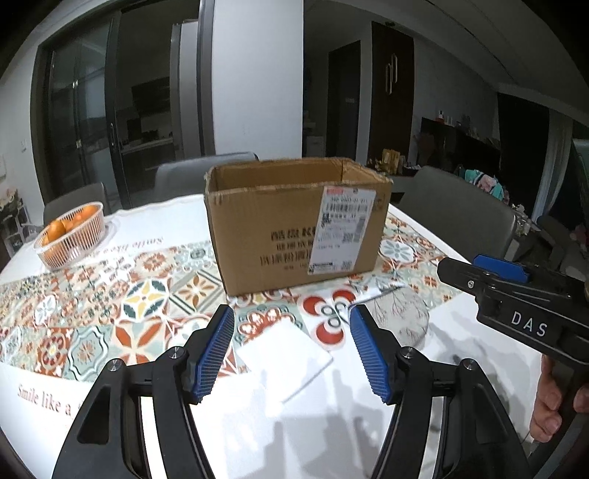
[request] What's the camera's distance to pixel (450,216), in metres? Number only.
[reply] 0.469
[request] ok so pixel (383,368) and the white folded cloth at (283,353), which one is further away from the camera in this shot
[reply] white folded cloth at (283,353)
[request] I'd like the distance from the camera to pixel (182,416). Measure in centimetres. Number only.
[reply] 4.7
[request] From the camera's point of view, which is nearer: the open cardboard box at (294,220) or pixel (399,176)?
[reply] open cardboard box at (294,220)
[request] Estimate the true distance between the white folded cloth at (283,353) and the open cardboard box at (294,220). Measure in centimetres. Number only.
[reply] 15.2
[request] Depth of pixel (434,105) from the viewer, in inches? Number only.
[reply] 85.8
